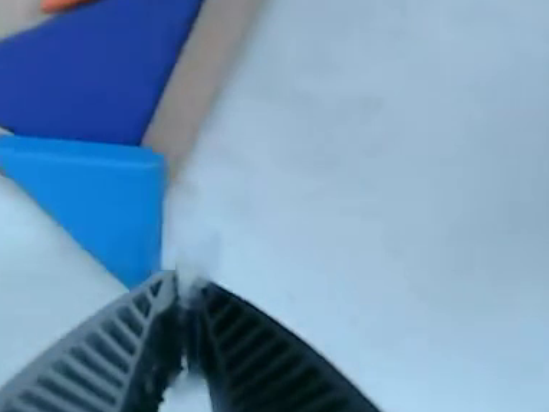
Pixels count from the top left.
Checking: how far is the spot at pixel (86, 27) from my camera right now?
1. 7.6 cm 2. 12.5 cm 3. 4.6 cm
2.
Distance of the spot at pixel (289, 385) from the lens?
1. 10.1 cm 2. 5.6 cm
1.
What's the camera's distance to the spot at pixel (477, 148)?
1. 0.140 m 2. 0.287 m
1.
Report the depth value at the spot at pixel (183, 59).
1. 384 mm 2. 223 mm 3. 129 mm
3.
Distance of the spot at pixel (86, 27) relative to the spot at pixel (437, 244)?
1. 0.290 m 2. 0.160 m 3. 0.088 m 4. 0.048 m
3.
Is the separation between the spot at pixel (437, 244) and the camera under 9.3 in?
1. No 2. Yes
2.
